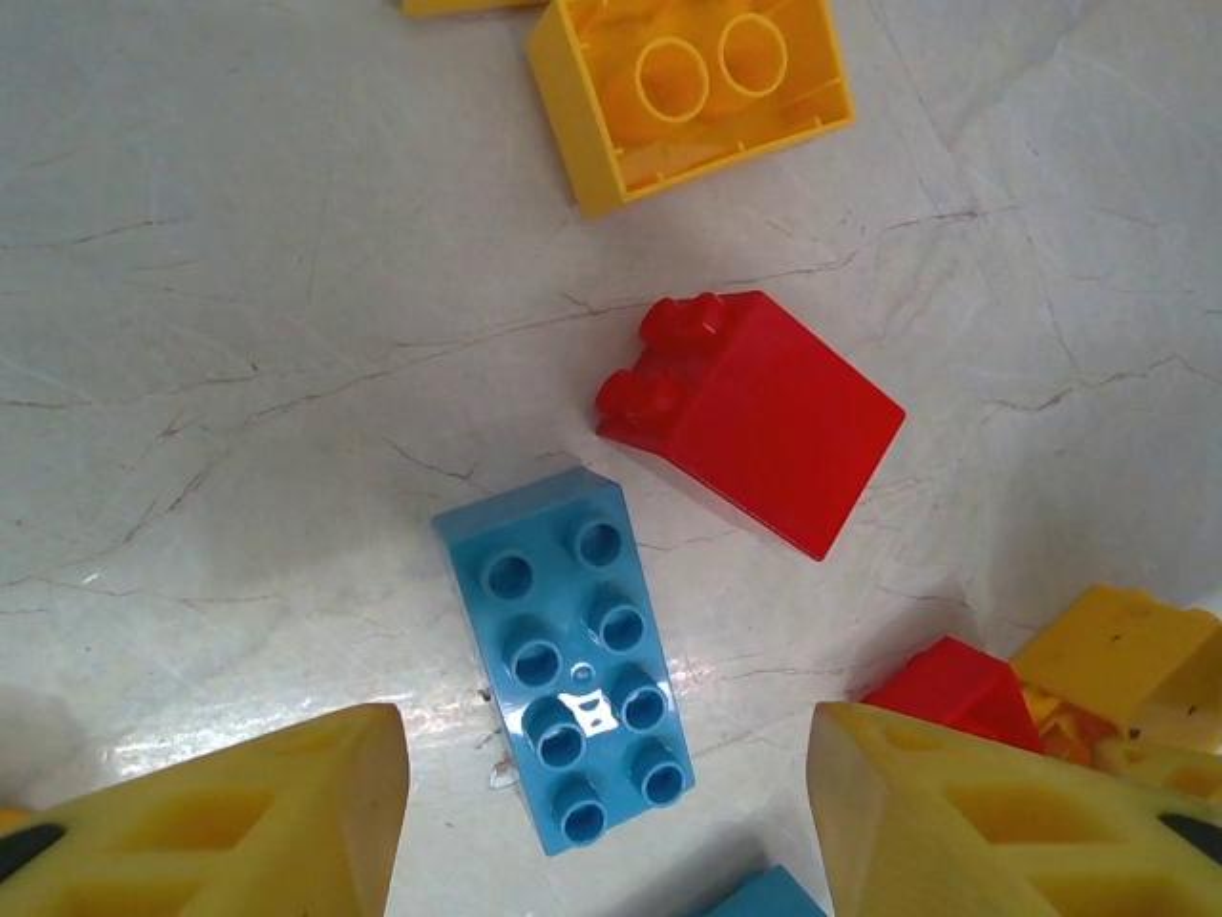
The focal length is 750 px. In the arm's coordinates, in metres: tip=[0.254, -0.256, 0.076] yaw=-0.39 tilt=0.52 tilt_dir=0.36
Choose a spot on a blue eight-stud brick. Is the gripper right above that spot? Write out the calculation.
Blue eight-stud brick: at (573, 660)
Going straight down, the gripper lands at: (524, 652)
Gap right in the image ≈ 0.010 m
Gap up in the image ≈ -0.004 m
Image right, in the arm's axes = (cos(yaw), sin(yaw)) = (cos(-0.39), sin(-0.39)) = (0.925, -0.380)
Image up, in the arm's axes = (-sin(yaw), cos(yaw)) = (0.380, 0.925)
Move = gap right × image right + gap up × image up = 0.010 × (0.925, -0.380) + (-0.004) × (0.380, 0.925) = (0.008, -0.007) m
Goal = tip + move = (0.254, -0.256) + (0.008, -0.007) = (0.262, -0.263) m
Length of the move = √(0.008² + (-0.007)²) = 0.011 m
Lined up (within 0.02 m)? 0.011 < 0.02, so yes
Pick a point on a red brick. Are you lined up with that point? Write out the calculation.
Red brick: at (764, 421)
Going straight down, the gripper lands at: (524, 652)
Gap right in the image ≈ 0.039 m
Gap up in the image ≈ 0.038 m
Image right, in the arm's axes = (cos(yaw), sin(yaw)) = (cos(-0.39), sin(-0.39)) = (0.925, -0.380)
Image up, in the arm's axes = (-sin(yaw), cos(yaw)) = (0.380, 0.925)
Move = gap right × image right + gap up × image up = 0.039 × (0.925, -0.380) + 0.038 × (0.380, 0.925) = (0.051, 0.020) m
Goal = tip + move = (0.254, -0.256) + (0.051, 0.020) = (0.305, -0.236) m
Length of the move = √(0.051² + 0.020²) = 0.055 m
Lined up (within 0.02 m)? 0.055 ≥ 0.02, so no
